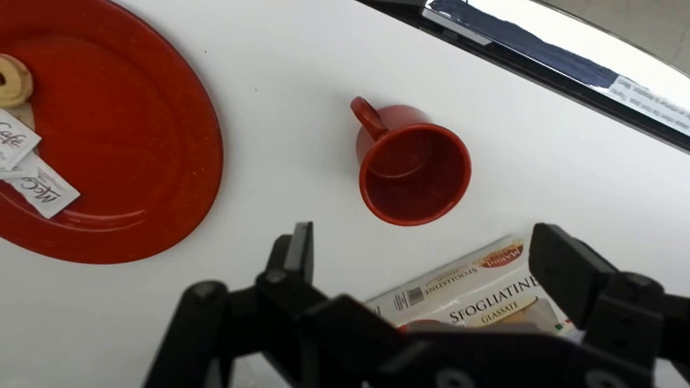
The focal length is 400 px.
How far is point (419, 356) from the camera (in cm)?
7.9
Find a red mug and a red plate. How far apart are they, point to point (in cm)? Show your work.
Red mug: pixel (413, 155), depth: about 39.4 cm
Red plate: pixel (128, 130), depth: about 36.2 cm
Gap across the image: about 26.7 cm
Depth gap = 39.4 - 36.2 = 3.2 cm
Total distance = sqrt(gap across the image^2 + depth gap^2) = sqrt(26.7^2 + 3.2^2) = 26.9 cm
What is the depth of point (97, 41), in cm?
32.2
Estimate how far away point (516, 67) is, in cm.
38.8
